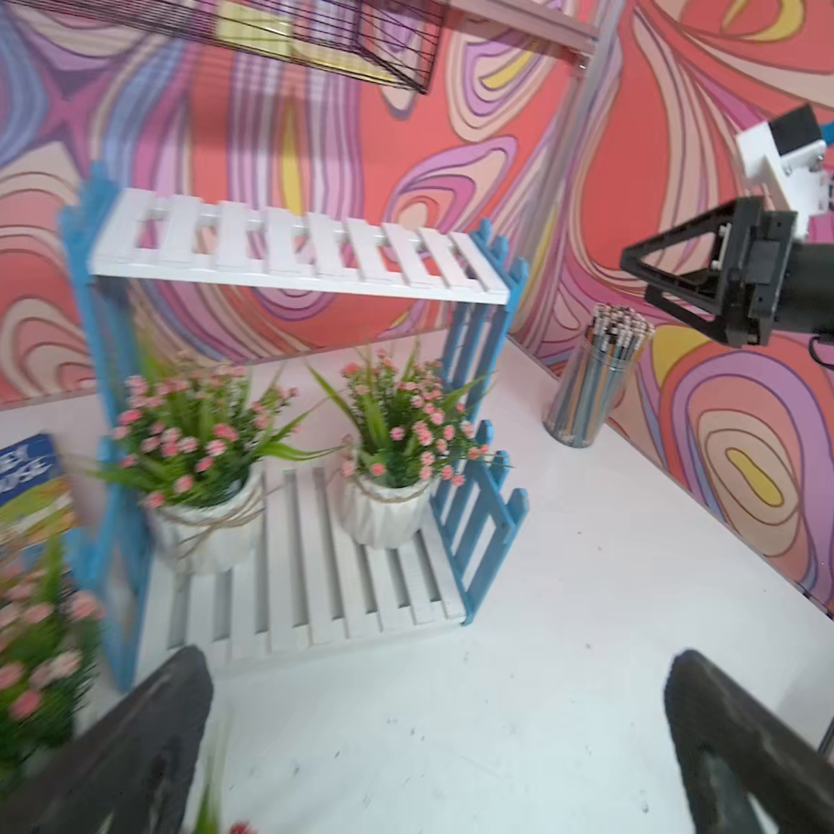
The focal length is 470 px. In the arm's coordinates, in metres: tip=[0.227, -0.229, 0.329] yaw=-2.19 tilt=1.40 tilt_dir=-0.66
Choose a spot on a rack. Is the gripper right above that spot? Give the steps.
Rack: at (167, 609)
Going straight down, the gripper lands: below the picture
Error right in the picture ≈ -0.148 m
Error up in the picture ≈ 0.172 m
Picture right, in the arm's axes = (cos(yaw), sin(yaw)) = (cos(-2.19), sin(-2.19)) = (-0.580, -0.814)
Picture up, in the arm's axes = (-sin(yaw), cos(yaw)) = (0.814, -0.580)
Move = error right · picture right + error up · picture up = -0.148 · (-0.580, -0.814) + 0.172 · (0.814, -0.580) = (0.226, 0.021) m
New position = tip + move = (0.227, -0.229) + (0.226, 0.021) = (0.453, -0.208) m
Length of the move = √(0.226² + 0.021²) = 0.227 m
Lined up (within 0.02 m)? 0.227 ≥ 0.02, so no
